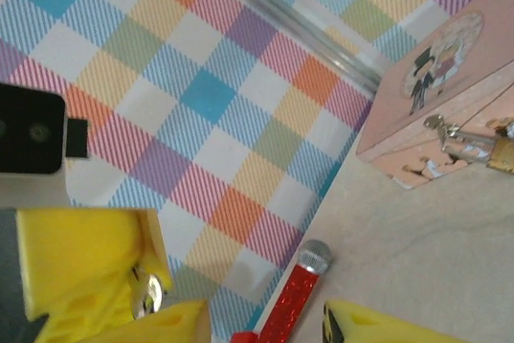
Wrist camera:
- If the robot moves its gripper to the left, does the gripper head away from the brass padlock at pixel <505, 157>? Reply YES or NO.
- YES
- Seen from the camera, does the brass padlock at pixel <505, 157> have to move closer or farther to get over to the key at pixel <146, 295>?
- closer
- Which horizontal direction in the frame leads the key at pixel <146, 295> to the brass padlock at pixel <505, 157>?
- right
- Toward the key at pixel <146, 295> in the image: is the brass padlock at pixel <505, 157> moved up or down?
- down
